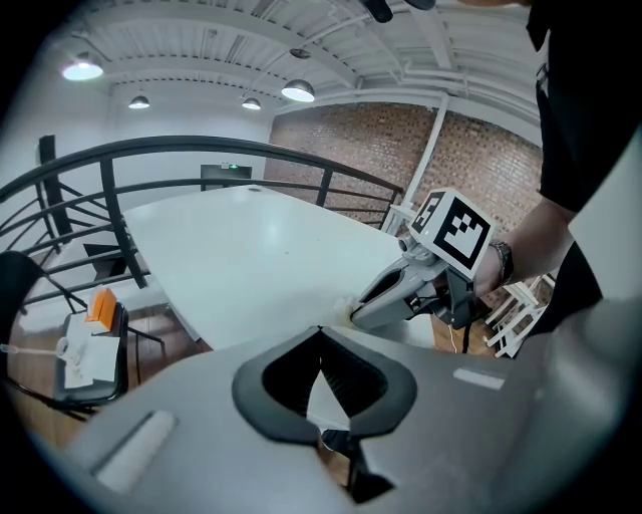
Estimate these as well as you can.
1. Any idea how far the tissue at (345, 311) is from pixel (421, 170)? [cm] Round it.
242 cm
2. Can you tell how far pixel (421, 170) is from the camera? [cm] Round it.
174 cm
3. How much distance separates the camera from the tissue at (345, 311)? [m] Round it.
0.20 m
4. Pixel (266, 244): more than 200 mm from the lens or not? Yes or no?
yes
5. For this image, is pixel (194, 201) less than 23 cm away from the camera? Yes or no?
no
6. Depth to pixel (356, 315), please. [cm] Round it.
19 cm
